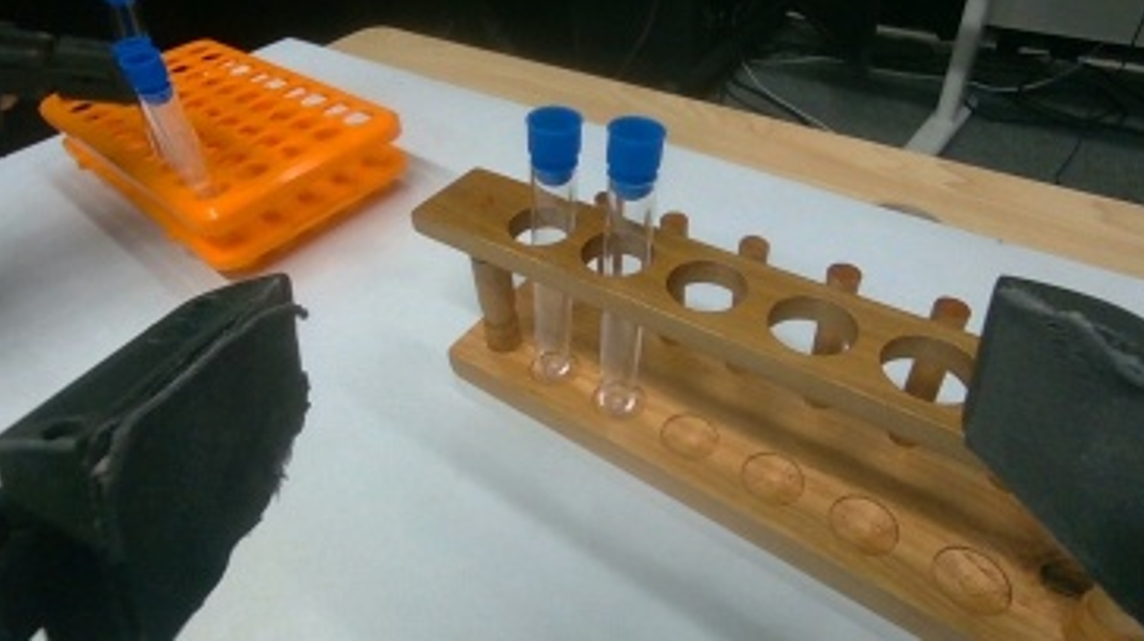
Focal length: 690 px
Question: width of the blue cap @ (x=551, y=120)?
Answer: About 1.4 cm.

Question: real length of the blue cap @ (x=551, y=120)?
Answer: About 2.2 cm.

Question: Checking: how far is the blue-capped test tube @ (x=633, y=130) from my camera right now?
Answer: About 18.8 cm.

